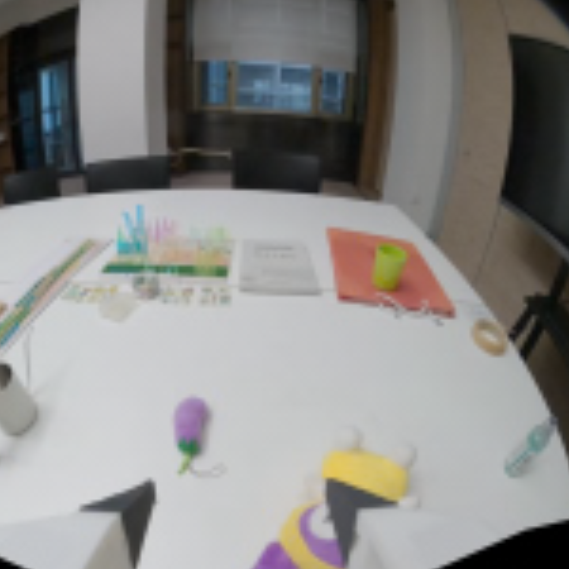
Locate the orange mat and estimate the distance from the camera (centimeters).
[358, 263], 83.6 cm
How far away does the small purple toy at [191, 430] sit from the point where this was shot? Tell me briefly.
I'd say 36.9 cm.
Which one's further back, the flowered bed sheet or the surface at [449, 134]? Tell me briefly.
This photo doesn't show any flowered bed sheet.
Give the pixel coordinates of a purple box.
I can't see the purple box here.
